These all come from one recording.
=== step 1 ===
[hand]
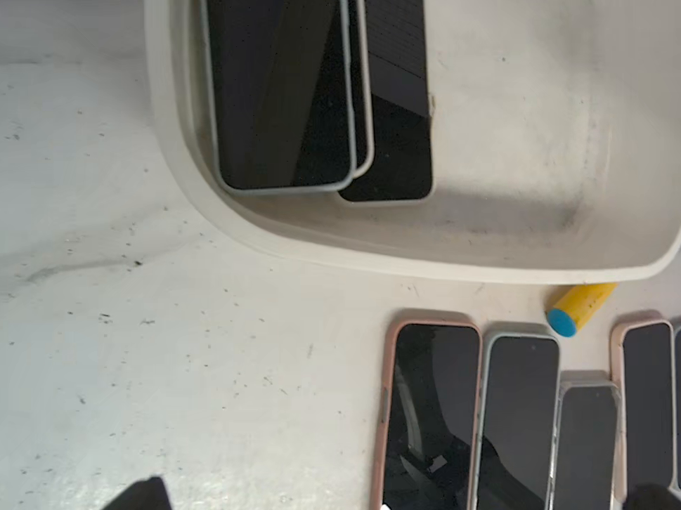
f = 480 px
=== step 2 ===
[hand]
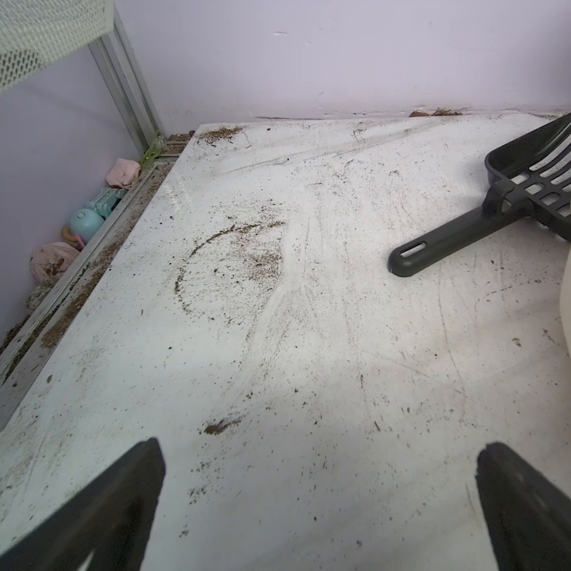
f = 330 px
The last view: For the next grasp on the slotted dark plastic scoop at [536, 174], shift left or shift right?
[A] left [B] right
B

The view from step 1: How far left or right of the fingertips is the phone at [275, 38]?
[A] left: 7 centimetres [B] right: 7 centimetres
A

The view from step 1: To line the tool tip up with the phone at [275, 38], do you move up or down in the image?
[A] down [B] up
B

